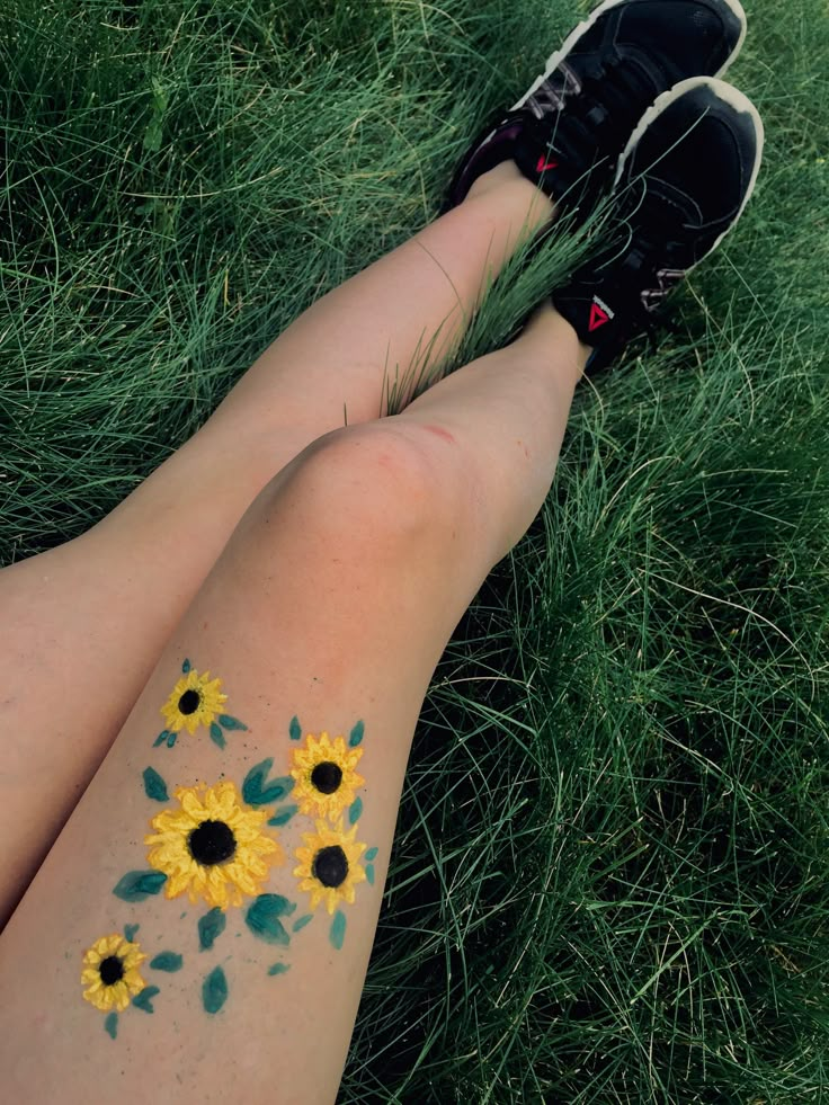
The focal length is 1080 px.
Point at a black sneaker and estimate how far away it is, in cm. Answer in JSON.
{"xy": [667, 210], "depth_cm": 76.4}
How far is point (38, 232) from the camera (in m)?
0.68
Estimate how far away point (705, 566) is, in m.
0.66
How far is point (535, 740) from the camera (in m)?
0.56
